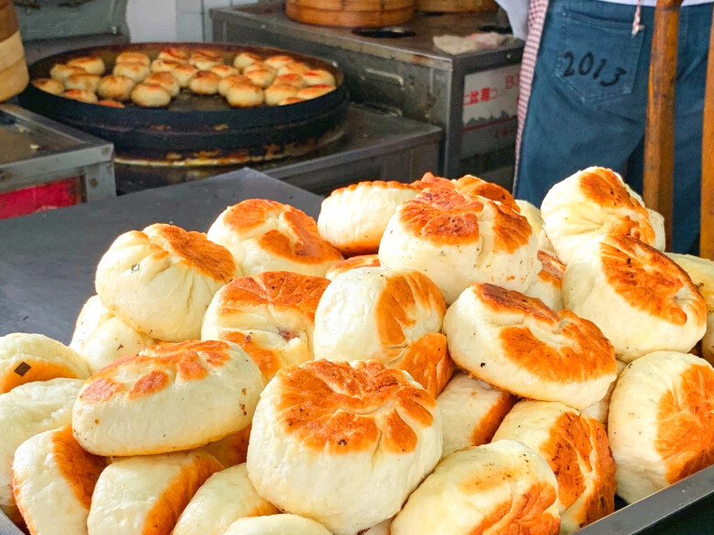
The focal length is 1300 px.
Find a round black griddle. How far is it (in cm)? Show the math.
Location: (195, 112)
Edges: (22, 101), (341, 120)
Size in pixels = √((341 - 22)² + (120 - 101)²) = 320 px
Actual size ≈ 66.9 cm
Depth = focal length · actual size / size in pixels = 1300 · 66.9 / 320 = 271.8 cm
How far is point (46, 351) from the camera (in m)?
1.559
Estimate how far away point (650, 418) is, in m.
1.530
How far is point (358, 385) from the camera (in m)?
1.441
